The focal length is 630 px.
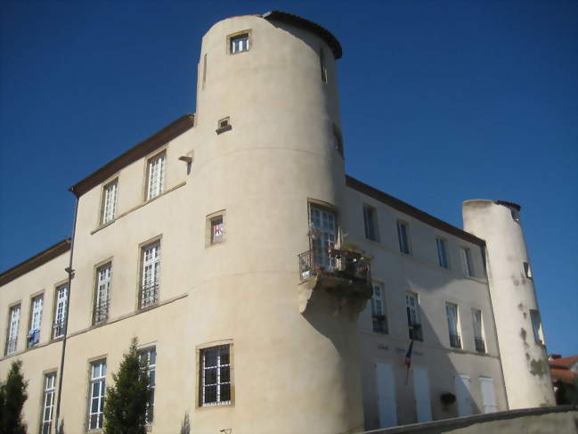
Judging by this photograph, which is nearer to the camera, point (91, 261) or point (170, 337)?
point (170, 337)

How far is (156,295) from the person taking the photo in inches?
812

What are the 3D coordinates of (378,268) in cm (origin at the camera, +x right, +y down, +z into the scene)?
(350, 201, 2442)

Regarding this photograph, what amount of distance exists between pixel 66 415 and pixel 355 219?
1280cm

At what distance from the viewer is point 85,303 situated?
23.9 metres

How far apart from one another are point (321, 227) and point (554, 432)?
39.4 ft

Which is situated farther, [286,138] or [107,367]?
[107,367]

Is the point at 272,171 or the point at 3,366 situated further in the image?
the point at 3,366

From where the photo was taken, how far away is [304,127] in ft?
60.6

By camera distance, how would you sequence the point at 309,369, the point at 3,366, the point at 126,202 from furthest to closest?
1. the point at 3,366
2. the point at 126,202
3. the point at 309,369

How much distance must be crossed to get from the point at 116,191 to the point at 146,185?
237 centimetres

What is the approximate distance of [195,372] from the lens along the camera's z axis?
53.9 feet

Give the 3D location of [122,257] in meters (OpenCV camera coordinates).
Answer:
(-6.01, 1.45, 22.66)

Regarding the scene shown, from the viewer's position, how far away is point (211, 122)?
1914cm

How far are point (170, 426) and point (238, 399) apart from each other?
3.60 meters

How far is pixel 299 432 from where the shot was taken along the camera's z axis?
584 inches

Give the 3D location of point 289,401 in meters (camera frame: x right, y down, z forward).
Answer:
(0.00, 4.45, 15.13)

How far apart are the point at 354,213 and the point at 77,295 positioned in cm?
1122

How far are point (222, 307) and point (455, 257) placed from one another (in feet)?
53.8

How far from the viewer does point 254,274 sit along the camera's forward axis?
648 inches

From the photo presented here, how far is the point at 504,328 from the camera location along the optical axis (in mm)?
30290

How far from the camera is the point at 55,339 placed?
25.1m

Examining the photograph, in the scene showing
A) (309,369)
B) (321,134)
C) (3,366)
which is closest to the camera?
(309,369)
